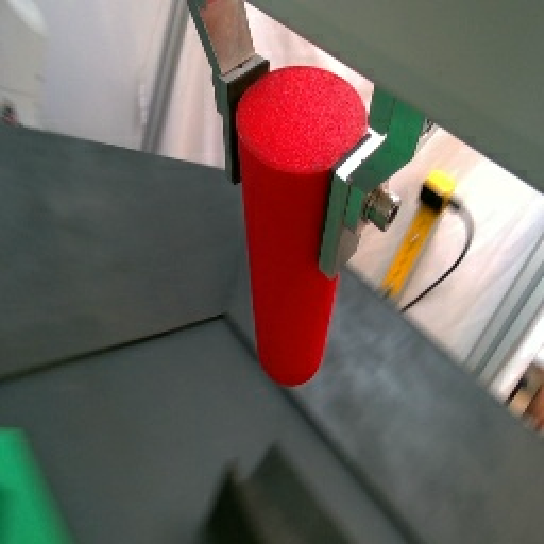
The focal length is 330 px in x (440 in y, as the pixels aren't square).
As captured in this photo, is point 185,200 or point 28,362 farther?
point 185,200

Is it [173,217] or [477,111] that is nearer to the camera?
[477,111]

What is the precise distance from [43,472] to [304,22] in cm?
35.6

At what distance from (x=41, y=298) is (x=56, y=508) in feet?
0.567

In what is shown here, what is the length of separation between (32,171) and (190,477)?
0.316 meters

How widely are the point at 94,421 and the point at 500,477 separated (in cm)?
52.2

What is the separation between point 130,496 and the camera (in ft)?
1.056

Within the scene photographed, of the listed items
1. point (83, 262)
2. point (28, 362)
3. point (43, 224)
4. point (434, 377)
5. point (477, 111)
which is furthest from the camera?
point (434, 377)

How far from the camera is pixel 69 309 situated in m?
0.394

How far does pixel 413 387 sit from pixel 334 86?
458 mm

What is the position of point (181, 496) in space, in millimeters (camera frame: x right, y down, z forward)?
(-87, 173, 345)

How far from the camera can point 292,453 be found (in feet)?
1.493

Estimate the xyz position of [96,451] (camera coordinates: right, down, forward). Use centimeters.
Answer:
(-17.2, 13.6, 33.6)

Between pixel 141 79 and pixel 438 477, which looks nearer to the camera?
pixel 438 477

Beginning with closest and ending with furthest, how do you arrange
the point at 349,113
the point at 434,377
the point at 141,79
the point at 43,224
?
1. the point at 349,113
2. the point at 43,224
3. the point at 434,377
4. the point at 141,79

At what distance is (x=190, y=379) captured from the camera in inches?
18.36

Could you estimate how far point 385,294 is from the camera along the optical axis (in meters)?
0.628

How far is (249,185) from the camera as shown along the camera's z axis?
0.445ft

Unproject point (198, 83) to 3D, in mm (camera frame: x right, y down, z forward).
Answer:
(-190, -407, 944)

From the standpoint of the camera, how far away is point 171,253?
520 millimetres

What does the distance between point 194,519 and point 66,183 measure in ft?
1.076

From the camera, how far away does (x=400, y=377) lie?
518 millimetres

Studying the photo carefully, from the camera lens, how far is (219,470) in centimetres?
38.7
